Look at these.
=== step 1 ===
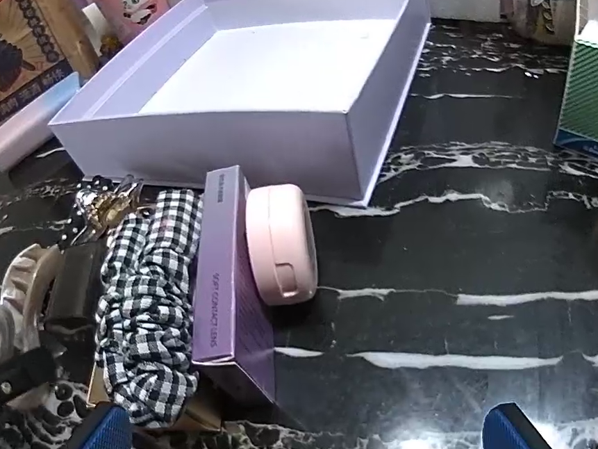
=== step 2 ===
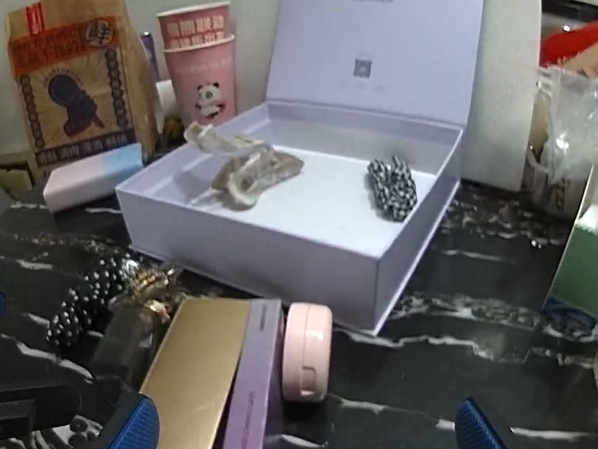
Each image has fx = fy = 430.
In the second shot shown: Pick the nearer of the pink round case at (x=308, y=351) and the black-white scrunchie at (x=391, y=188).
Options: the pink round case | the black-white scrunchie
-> the pink round case
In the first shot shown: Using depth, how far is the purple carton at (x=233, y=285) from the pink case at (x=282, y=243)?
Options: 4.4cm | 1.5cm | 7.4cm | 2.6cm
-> 2.6cm
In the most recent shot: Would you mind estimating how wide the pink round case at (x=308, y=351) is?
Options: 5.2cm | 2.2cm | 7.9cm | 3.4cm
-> 2.2cm
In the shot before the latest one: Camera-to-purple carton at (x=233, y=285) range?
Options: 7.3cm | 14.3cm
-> 14.3cm
